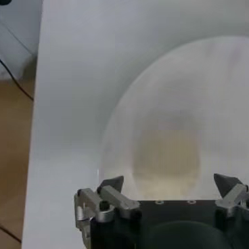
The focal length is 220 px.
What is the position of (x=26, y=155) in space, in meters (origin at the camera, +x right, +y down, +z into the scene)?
(-0.423, 0.136, 1.054)

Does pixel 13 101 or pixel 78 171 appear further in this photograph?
pixel 13 101

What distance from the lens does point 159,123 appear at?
25.3 centimetres

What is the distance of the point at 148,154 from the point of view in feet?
0.84

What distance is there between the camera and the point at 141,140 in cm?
25.2

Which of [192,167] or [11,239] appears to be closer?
[192,167]

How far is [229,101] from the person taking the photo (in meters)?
0.25

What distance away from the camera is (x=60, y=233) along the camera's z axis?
0.27 m

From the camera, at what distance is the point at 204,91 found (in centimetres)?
25.0

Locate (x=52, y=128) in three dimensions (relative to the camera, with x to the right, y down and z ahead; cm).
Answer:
(-7.8, 0.5, 26.1)

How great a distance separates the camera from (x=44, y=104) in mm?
260

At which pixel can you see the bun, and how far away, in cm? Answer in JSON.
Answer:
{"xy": [166, 159], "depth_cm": 25.7}

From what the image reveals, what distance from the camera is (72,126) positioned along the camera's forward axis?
0.856 feet

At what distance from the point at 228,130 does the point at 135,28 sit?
0.16 meters

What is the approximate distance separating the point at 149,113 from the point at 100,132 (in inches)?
2.34

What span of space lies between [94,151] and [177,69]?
13.1 centimetres

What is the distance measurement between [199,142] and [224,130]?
0.04 m
